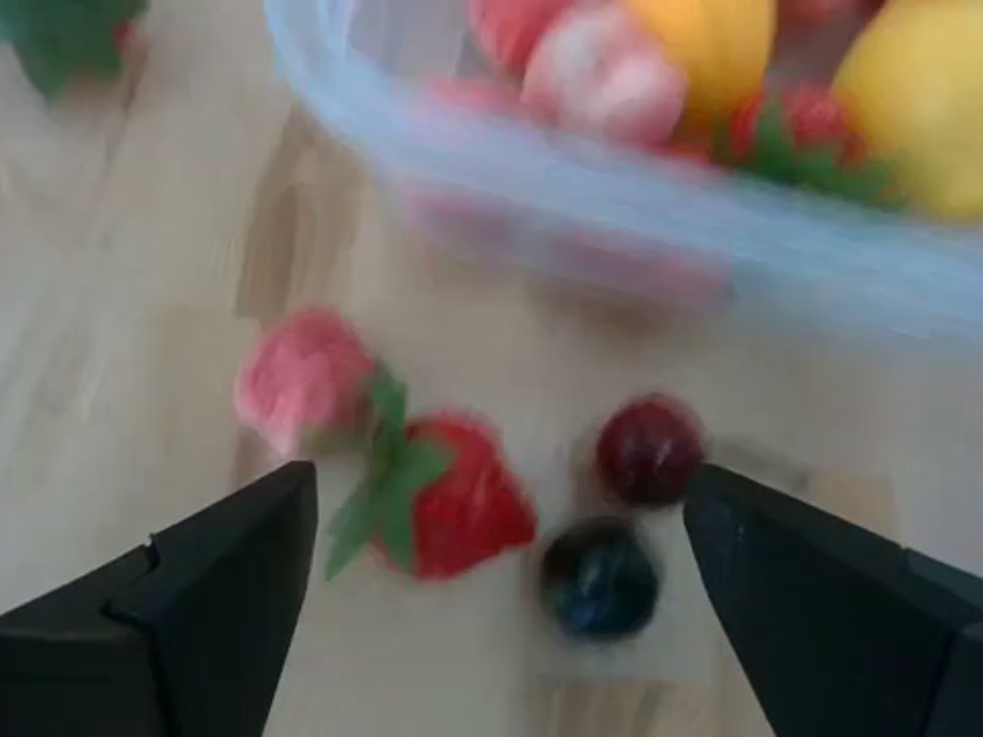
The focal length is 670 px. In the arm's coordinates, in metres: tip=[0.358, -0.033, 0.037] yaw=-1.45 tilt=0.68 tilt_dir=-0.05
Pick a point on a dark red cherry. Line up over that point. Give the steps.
Dark red cherry: at (648, 449)
Where the gripper would land: (489, 502)
Error right in the image ≈ 0.033 m
Error up in the image ≈ 0.011 m
Image right, in the arm's axes = (cos(yaw), sin(yaw)) = (cos(-1.45), sin(-1.45)) = (0.121, -0.993)
Image up, in the arm's axes = (-sin(yaw), cos(yaw)) = (0.993, 0.121)
Move = error right × image right + error up × image up = 0.033 × (0.121, -0.993) + 0.011 × (0.993, 0.121) = (0.015, -0.031) m
Target = tip + move = (0.358, -0.033) + (0.015, -0.031) = (0.373, -0.064) m
Distance to move = √(0.015² + (-0.031)²) = 0.034 m
Lined up already (within 0.02 m)? 0.034 ≥ 0.02, so no
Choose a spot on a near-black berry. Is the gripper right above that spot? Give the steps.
Near-black berry: at (601, 580)
Where the gripper would land: (489, 502)
Error right in the image ≈ 0.021 m
Error up in the image ≈ -0.014 m
Image right, in the arm's axes = (cos(yaw), sin(yaw)) = (cos(-1.45), sin(-1.45)) = (0.121, -0.993)
Image up, in the arm's axes = (-sin(yaw), cos(yaw)) = (0.993, 0.121)
Move = error right × image right + error up × image up = 0.021 × (0.121, -0.993) + (-0.014) × (0.993, 0.121) = (-0.011, -0.023) m
Target = tip + move = (0.358, -0.033) + (-0.011, -0.023) = (0.347, -0.056) m
Distance to move = √((-0.011)² + (-0.023)²) = 0.025 m
Lined up (within 0.02 m)? 0.025 ≥ 0.02, so no
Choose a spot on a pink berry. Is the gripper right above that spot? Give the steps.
Pink berry: at (310, 379)
Where the gripper would land: (489, 502)
Error right in the image ≈ -0.034 m
Error up in the image ≈ 0.022 m
Image right, in the arm's axes = (cos(yaw), sin(yaw)) = (cos(-1.45), sin(-1.45)) = (0.121, -0.993)
Image up, in the arm's axes = (-sin(yaw), cos(yaw)) = (0.993, 0.121)
Move = error right × image right + error up × image up = -0.034 × (0.121, -0.993) + 0.022 × (0.993, 0.121) = (0.018, 0.036) m
Target = tip + move = (0.358, -0.033) + (0.018, 0.036) = (0.376, 0.003) m
Distance to move = √(0.018² + 0.036²) = 0.040 m
Lined up (within 0.02 m)? 0.040 ≥ 0.02, so no
